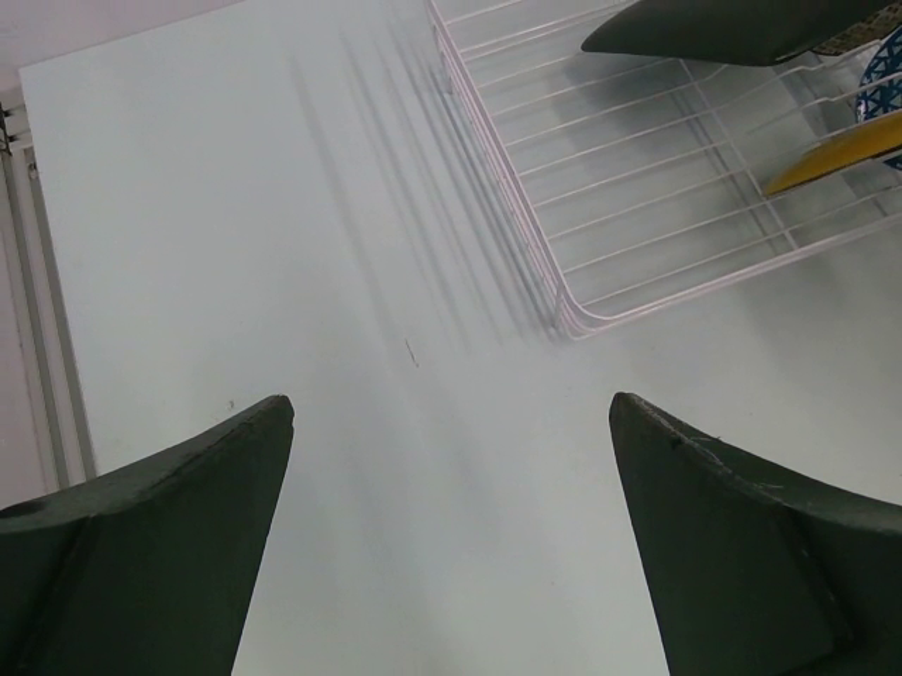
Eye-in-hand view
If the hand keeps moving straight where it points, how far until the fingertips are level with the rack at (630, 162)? roughly 13.1 in
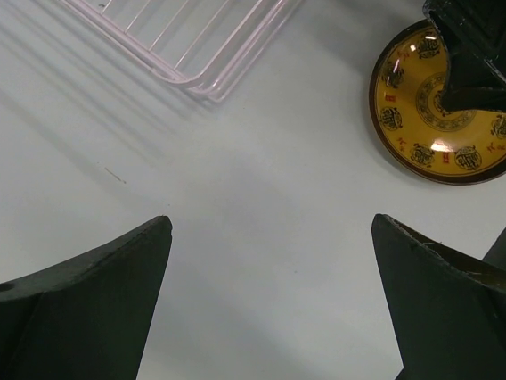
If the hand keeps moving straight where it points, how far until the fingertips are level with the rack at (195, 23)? roughly 9.8 in
